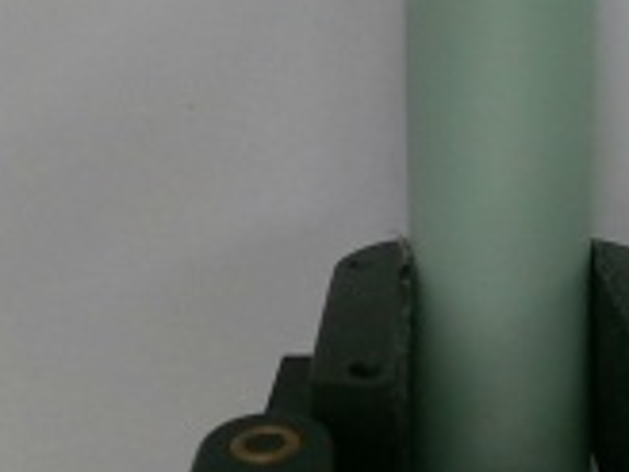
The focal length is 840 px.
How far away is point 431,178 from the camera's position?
9.2 centimetres

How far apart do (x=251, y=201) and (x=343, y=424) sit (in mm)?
59

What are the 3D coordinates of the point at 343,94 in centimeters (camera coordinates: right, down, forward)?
(0.5, -2.1, 12.4)

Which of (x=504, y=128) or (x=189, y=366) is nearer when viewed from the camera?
(x=504, y=128)

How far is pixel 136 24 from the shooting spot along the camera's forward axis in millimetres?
136

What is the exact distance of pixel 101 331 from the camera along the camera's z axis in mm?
129

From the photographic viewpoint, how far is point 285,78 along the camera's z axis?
127 mm

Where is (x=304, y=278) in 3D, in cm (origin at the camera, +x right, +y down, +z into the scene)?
(-0.1, 0.6, 12.1)

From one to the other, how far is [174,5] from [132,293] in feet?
0.148

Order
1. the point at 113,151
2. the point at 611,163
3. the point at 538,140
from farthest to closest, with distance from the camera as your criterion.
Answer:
the point at 113,151 > the point at 611,163 > the point at 538,140

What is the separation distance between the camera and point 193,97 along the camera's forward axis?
0.429 feet

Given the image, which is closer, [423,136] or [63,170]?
[423,136]

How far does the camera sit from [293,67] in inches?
5.01

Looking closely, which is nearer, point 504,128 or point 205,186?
point 504,128

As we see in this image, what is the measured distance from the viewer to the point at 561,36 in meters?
0.089

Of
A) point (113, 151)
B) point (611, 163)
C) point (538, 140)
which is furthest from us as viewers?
point (113, 151)

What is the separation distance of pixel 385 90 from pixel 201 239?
0.115ft

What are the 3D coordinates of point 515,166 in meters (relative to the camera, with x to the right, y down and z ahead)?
(0.022, -0.007, 0.087)

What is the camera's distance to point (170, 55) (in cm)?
13.3

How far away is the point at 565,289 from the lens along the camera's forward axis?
8.7 cm

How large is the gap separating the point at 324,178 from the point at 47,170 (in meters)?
0.045

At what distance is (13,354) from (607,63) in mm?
99
